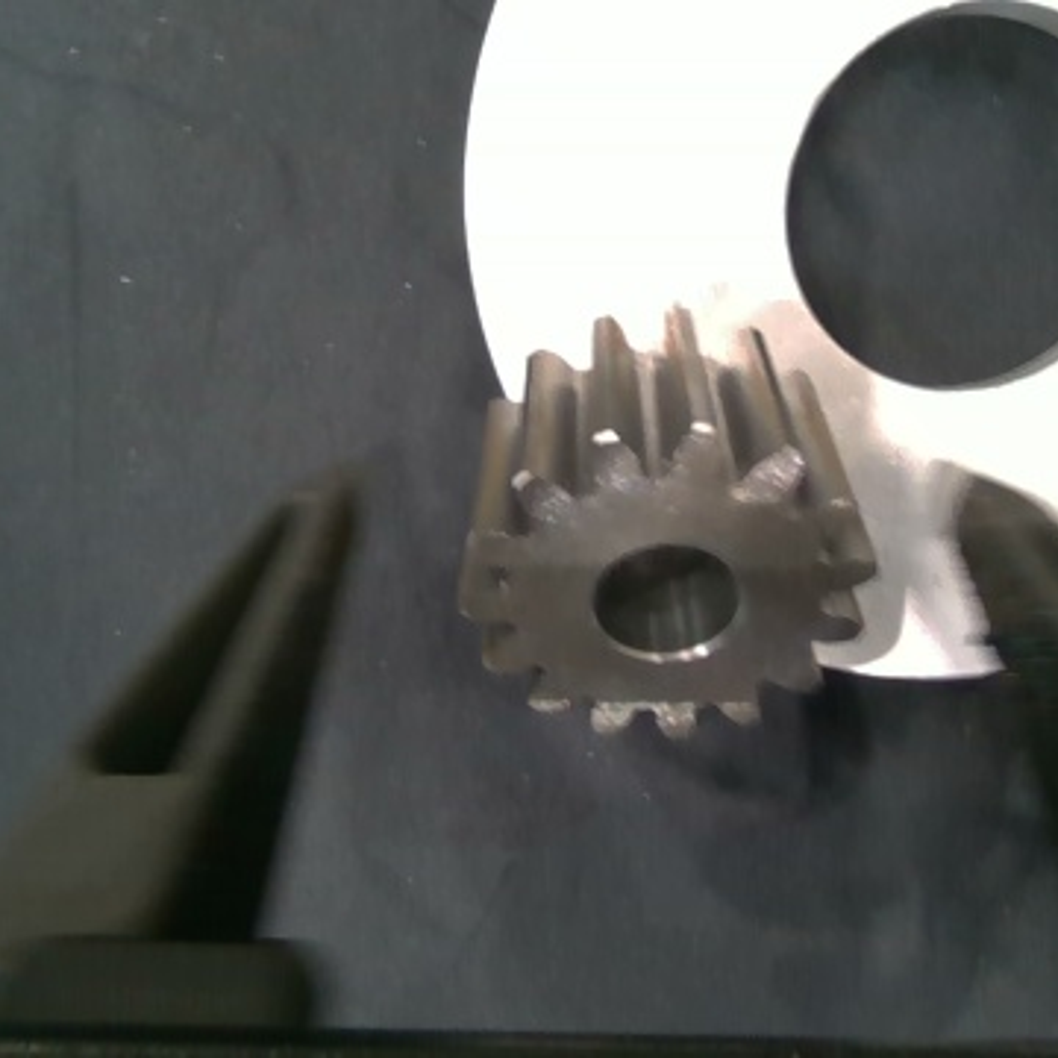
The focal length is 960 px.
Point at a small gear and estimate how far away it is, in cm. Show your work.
Pixel: (618, 489)
Edges: (481, 493), (872, 559)
Size in pixels = sqrt((872 - 481)**2 + (559 - 493)**2) = 397 px
Physical size ~ 4.4 cm
Distance = focal length * physical size / size in pixels = 960 * 4.4 / 397 = 10.6 cm
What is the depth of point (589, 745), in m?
0.161
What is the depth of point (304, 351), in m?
0.145
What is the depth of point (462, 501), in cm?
15.0
